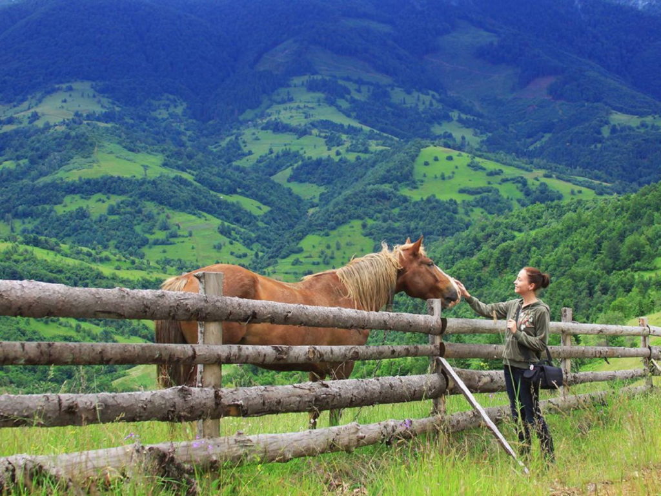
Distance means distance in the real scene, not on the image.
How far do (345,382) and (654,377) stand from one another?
11.9m

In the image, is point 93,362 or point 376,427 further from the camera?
point 376,427

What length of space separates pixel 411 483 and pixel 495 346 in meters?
3.84

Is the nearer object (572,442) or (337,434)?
(337,434)

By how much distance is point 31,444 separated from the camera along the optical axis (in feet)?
14.9

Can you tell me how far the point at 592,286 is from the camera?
6569 centimetres

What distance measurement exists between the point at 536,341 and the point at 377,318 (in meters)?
1.51

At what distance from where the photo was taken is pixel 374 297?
31.7 feet

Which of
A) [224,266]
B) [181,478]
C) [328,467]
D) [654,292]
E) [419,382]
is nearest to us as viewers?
[181,478]

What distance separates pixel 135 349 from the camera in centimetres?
462

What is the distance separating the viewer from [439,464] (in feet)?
17.1

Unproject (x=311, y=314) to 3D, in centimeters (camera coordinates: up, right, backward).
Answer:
(-53, -15, -573)

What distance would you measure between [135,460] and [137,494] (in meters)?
0.28

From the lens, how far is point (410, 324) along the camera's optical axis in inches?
267

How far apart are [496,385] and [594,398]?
88.6 inches

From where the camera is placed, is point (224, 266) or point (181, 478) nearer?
point (181, 478)

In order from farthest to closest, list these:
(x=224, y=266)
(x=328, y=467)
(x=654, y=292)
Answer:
(x=654, y=292) → (x=224, y=266) → (x=328, y=467)

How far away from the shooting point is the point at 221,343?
5031 mm

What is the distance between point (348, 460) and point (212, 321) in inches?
68.3

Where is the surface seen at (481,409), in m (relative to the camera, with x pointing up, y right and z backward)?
(-1.47, 1.37, -6.51)

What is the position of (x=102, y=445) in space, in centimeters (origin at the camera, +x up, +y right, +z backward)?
(-123, -142, -444)

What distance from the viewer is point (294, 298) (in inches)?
338

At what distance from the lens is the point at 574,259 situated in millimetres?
77750
